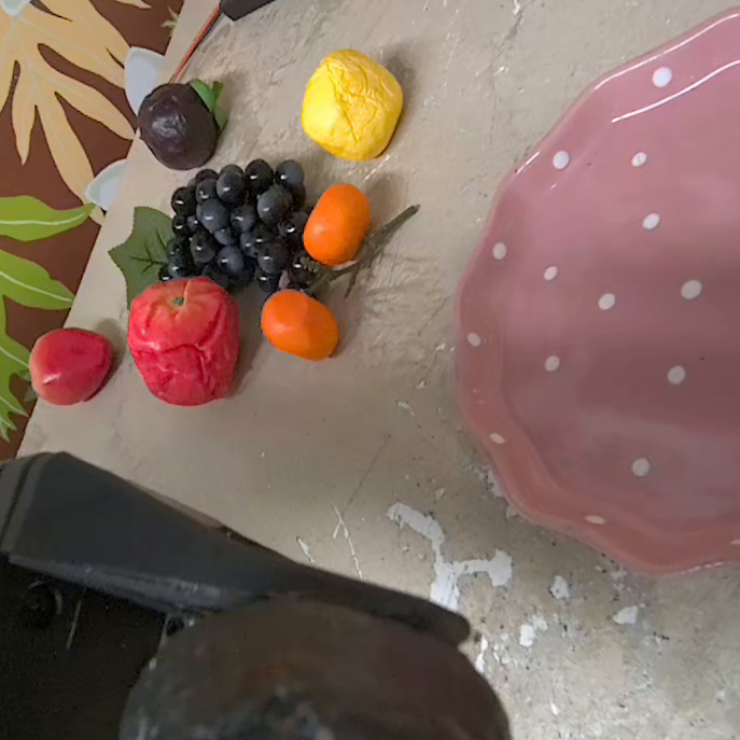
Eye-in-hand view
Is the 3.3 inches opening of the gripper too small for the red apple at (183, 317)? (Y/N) N
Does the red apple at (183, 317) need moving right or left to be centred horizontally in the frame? Right
